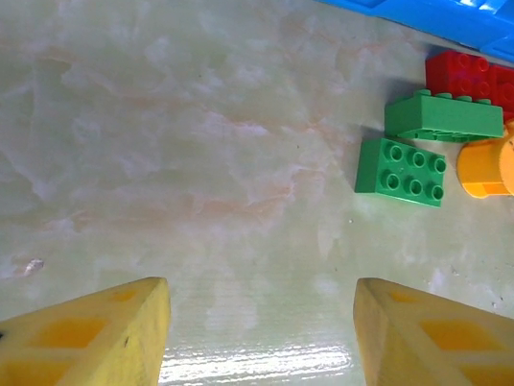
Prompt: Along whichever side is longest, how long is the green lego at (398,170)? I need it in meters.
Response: The overall length of the green lego at (398,170) works out to 0.050 meters.

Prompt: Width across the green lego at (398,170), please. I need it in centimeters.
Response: Measured across, the green lego at (398,170) comes to 3.1 centimeters.

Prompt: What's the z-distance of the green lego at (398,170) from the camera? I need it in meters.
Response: In this image, the depth of the green lego at (398,170) is roughly 0.213 meters.

